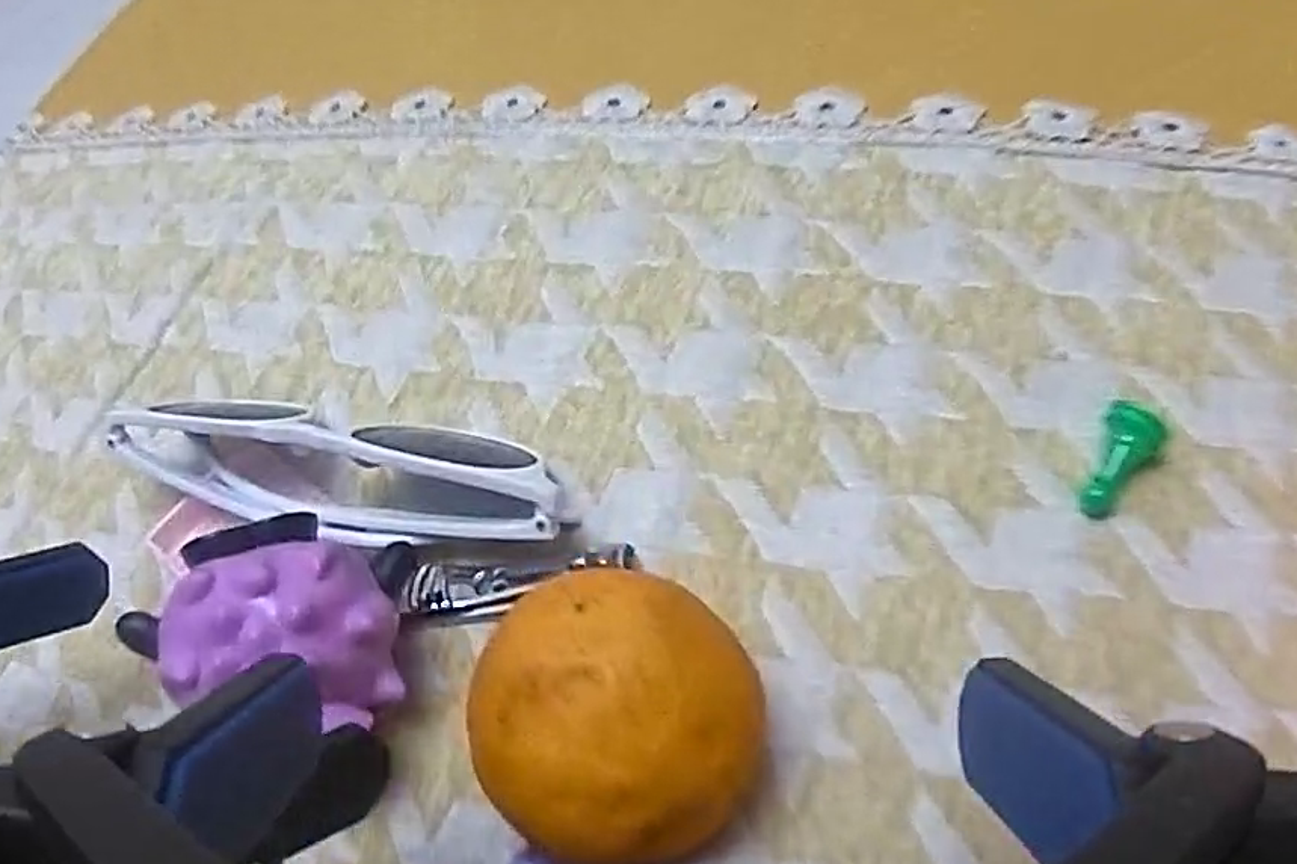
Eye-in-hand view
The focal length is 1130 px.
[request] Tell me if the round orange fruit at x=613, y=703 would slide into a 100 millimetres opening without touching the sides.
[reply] Yes.
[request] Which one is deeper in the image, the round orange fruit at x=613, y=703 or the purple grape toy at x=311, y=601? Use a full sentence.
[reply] Depth comparison of the purple grape toy at x=311, y=601 and the round orange fruit at x=613, y=703: the farther is the purple grape toy.
